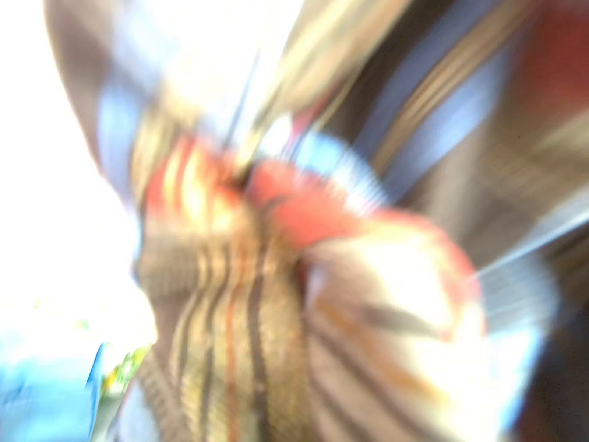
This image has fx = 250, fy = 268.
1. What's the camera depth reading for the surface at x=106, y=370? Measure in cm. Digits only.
28
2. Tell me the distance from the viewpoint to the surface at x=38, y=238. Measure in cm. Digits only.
31
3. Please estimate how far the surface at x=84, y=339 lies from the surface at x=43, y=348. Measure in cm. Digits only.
4
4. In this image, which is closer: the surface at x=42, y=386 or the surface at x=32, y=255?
surface at x=42, y=386
